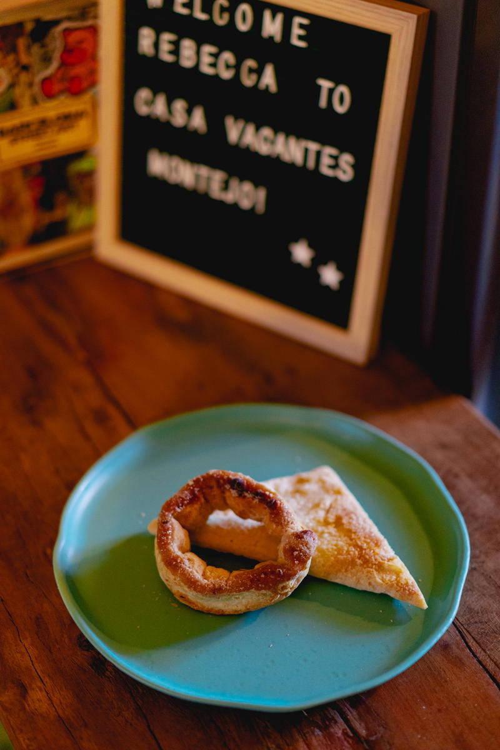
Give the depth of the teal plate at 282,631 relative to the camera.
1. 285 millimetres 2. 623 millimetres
2
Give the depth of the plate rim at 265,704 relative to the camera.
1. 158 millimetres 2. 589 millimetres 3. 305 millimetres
2
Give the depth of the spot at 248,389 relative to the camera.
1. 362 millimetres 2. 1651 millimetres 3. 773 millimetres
3
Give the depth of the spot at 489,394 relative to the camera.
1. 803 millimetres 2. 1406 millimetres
1
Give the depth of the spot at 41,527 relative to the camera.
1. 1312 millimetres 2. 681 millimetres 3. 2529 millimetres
2
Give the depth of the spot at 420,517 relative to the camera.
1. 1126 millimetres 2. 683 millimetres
2
